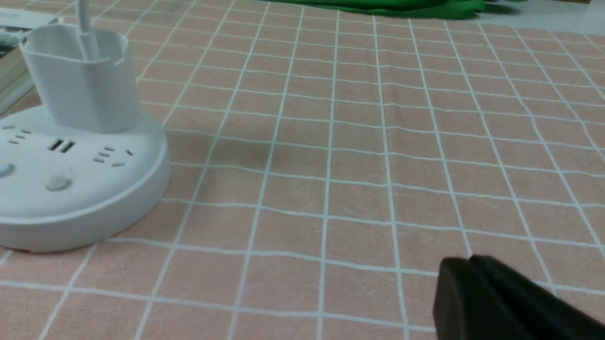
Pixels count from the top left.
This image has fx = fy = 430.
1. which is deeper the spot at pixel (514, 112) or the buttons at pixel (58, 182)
The spot at pixel (514, 112) is more distant.
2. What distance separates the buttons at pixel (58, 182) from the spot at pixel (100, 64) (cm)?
Around 7.6 cm.
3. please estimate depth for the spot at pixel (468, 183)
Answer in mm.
Around 331 mm.
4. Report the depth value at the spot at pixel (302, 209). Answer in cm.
It's 29.8 cm away.
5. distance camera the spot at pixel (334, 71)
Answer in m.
Depth: 0.451 m.
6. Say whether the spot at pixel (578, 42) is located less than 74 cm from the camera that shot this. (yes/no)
Yes.
